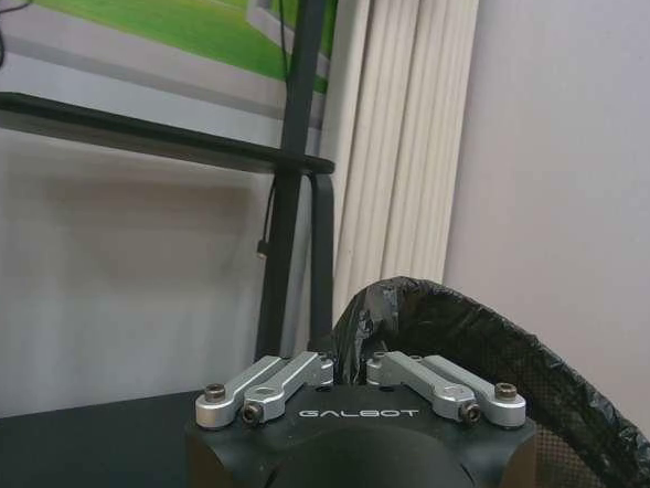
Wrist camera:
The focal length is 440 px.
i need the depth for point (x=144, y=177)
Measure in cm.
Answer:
By my estimate, point (x=144, y=177) is 84.8 centimeters from the camera.
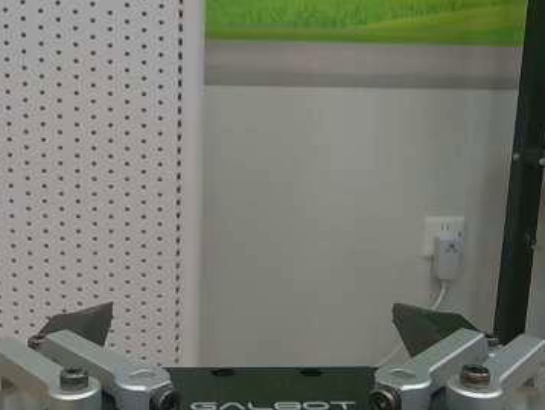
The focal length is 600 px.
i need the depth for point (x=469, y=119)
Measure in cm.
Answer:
By my estimate, point (x=469, y=119) is 122.7 centimeters from the camera.
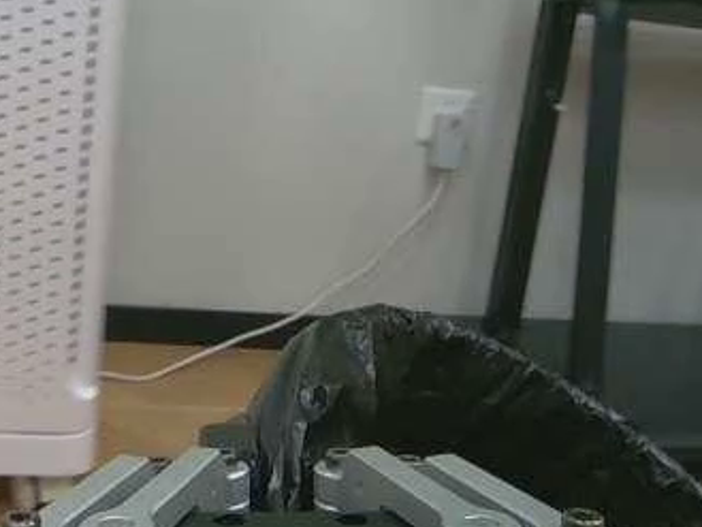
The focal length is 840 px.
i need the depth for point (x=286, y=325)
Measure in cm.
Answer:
By my estimate, point (x=286, y=325) is 134.5 centimeters from the camera.
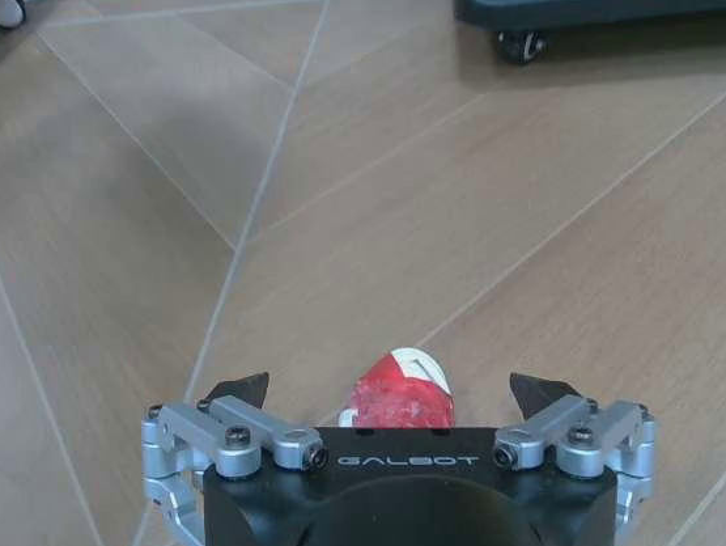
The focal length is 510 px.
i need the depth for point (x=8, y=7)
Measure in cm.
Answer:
By my estimate, point (x=8, y=7) is 64.6 centimeters from the camera.
